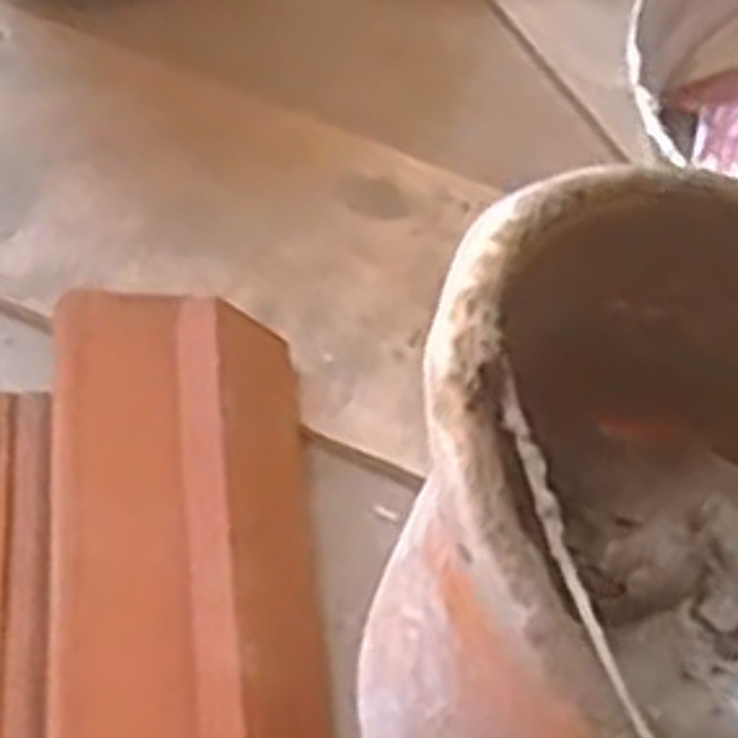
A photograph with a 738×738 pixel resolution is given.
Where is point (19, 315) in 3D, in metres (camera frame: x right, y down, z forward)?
(-0.156, -0.024, 0.695)

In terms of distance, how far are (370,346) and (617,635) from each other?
8.61 inches

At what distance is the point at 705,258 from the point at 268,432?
7.52 inches

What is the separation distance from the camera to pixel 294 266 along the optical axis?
69.8 centimetres

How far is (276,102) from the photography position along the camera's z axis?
74.4cm

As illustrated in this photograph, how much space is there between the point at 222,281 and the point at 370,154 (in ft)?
0.304

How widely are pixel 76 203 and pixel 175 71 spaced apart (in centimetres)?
8.6

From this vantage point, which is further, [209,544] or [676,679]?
[209,544]

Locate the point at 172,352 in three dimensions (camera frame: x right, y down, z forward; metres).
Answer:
(-0.078, -0.007, 0.620)

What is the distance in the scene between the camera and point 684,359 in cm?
56.7

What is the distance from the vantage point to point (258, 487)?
2.014 ft

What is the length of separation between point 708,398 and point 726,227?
70mm

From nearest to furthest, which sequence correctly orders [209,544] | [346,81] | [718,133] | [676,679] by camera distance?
1. [676,679]
2. [209,544]
3. [718,133]
4. [346,81]

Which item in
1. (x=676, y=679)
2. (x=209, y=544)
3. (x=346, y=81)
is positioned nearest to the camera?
(x=676, y=679)

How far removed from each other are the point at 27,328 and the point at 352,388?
151mm

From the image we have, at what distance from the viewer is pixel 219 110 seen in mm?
742

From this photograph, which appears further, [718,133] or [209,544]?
[718,133]

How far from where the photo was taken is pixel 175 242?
71.1cm

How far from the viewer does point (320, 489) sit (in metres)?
0.674

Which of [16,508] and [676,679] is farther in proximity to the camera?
[16,508]

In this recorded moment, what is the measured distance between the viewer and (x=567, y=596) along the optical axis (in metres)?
0.406

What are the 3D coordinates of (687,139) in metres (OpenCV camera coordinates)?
(0.145, -0.105, 0.702)

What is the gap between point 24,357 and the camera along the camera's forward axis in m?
0.697
